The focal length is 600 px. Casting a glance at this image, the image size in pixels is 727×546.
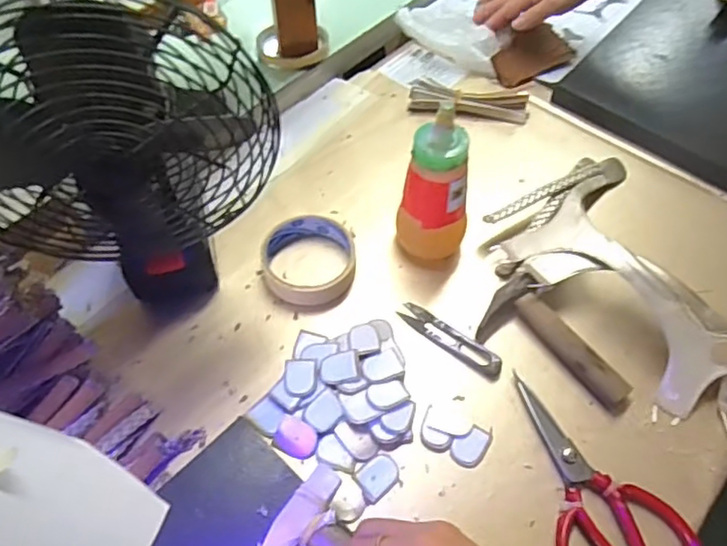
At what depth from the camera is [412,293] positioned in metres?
0.54

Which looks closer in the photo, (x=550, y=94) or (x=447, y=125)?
(x=447, y=125)

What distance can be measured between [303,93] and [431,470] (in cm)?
44.3

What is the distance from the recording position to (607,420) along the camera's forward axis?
1.565ft

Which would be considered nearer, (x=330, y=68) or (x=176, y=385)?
(x=176, y=385)

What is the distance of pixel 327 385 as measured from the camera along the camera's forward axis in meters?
0.48

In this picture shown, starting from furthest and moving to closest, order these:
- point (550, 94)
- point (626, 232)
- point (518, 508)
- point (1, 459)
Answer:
point (550, 94) > point (626, 232) > point (518, 508) > point (1, 459)

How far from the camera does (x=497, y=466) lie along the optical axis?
17.95 inches

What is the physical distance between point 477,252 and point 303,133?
235mm

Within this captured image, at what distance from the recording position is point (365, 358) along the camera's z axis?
0.49 metres

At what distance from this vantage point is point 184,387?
488mm

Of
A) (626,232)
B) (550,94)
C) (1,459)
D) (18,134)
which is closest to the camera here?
(1,459)

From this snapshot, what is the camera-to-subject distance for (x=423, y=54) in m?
0.74

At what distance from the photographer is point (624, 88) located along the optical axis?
0.69 meters

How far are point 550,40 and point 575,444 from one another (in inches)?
20.58

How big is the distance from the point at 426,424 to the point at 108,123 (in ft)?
1.02

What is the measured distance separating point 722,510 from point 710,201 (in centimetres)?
81.2

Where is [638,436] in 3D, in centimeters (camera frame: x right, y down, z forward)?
(21.7, 12.9, 47.1)

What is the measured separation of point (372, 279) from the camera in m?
0.55

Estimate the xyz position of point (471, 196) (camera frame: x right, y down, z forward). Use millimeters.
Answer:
(112, -78, 613)

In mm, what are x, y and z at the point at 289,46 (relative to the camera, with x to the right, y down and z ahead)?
(-83, -254, 667)

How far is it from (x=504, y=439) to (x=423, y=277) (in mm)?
164

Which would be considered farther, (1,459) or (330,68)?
(330,68)
